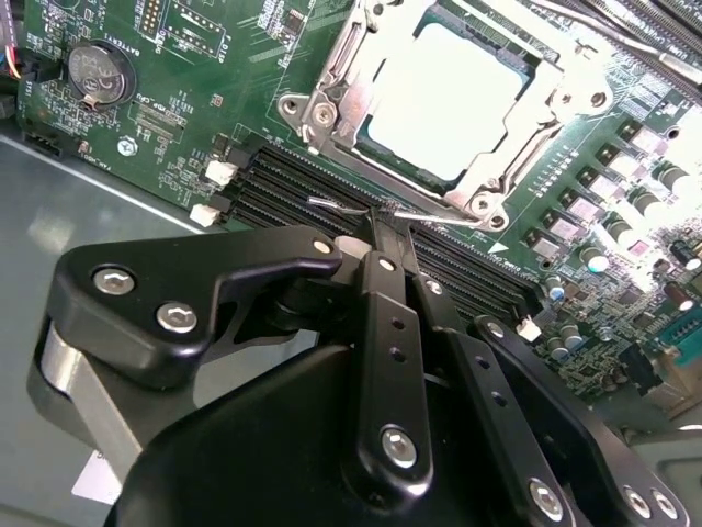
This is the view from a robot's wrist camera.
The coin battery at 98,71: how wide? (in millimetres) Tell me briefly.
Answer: For the coin battery at 98,71, the width is 24 millimetres.
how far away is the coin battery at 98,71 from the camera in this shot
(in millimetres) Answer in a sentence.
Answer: The coin battery at 98,71 is at a depth of 154 millimetres.
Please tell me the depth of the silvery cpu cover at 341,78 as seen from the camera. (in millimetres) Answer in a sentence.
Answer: The scene depth at the silvery cpu cover at 341,78 is 149 millimetres.
